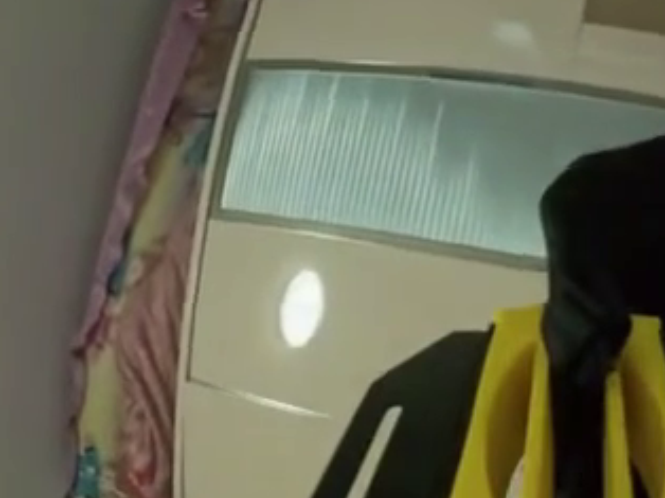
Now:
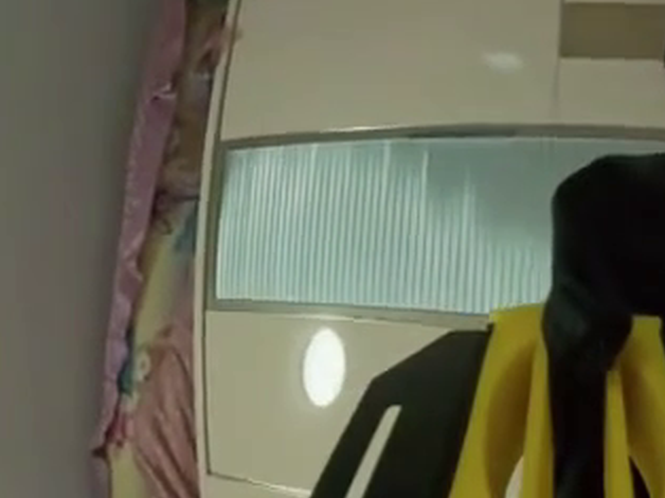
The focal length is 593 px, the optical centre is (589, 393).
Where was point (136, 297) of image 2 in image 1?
[138, 202]
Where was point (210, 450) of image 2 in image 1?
[192, 355]
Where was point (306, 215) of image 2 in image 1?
[321, 138]
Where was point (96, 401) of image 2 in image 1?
[82, 301]
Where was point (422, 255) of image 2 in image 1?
[428, 189]
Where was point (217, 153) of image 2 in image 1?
[241, 71]
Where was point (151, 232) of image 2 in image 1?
[162, 141]
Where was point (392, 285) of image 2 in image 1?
[396, 213]
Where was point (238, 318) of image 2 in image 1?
[239, 229]
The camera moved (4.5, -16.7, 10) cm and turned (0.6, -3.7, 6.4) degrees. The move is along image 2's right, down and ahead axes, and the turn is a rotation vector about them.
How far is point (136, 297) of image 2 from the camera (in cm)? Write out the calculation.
Match in image 1: (138, 202)
Lens distortion: too large to triangulate
Depth ≈ 204.8 cm
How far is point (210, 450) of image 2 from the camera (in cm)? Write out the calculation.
Match in image 1: (192, 355)
Lens distortion: too large to triangulate
Depth ≈ 201.4 cm
